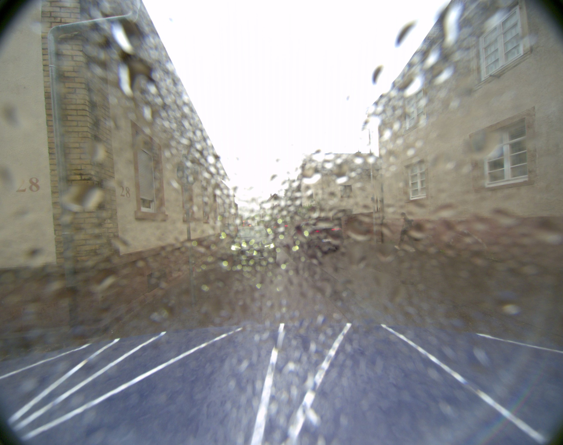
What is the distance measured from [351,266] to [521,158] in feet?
16.5

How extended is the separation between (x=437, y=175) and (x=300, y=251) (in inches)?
260

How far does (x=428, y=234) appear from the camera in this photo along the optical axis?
740cm

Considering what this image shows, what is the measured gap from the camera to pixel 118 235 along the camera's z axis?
3.60m

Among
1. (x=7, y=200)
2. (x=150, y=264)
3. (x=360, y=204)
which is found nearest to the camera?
(x=7, y=200)

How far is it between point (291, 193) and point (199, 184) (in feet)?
64.8

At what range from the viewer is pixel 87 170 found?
295 centimetres

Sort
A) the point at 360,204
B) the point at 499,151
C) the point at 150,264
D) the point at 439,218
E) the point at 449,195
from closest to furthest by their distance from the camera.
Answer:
the point at 150,264 < the point at 499,151 < the point at 449,195 < the point at 439,218 < the point at 360,204

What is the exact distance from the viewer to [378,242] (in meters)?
10.8

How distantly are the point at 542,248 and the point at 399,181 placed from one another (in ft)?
16.9

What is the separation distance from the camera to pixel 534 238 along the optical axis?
179 inches

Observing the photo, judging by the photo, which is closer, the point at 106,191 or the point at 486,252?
the point at 106,191

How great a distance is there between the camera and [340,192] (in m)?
20.9

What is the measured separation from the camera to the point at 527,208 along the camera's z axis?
465 centimetres

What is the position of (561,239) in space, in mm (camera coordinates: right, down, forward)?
(5828, 306, 4135)

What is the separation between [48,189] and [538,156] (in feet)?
30.3

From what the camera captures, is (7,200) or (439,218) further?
(439,218)

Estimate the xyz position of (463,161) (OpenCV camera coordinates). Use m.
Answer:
(5.56, -1.95, 6.07)

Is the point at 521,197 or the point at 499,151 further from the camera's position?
the point at 499,151

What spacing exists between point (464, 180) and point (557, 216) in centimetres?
223

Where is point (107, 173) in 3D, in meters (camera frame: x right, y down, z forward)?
(-3.04, -0.90, 3.44)

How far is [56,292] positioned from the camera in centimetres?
267

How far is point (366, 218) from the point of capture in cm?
1172
